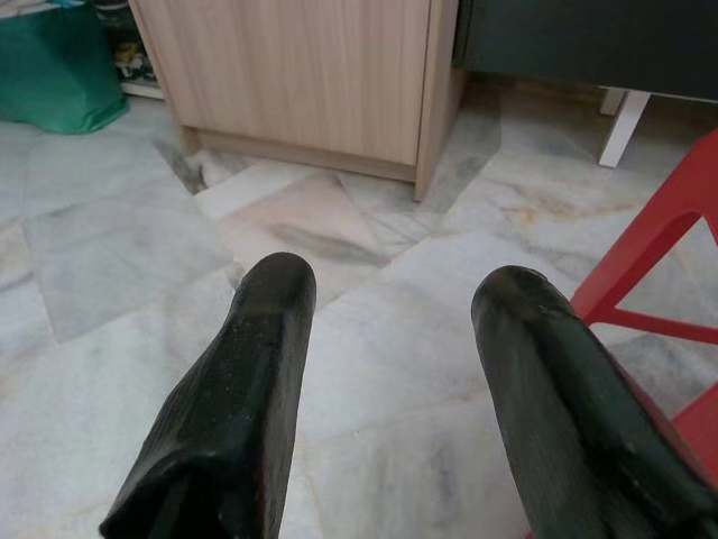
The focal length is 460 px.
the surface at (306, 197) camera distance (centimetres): 99
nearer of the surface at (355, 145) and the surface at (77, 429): surface at (77, 429)
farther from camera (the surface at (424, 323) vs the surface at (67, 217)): surface at (67, 217)
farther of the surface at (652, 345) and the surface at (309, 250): surface at (309, 250)
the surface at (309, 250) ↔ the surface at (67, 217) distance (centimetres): 54
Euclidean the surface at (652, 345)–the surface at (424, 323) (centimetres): 37
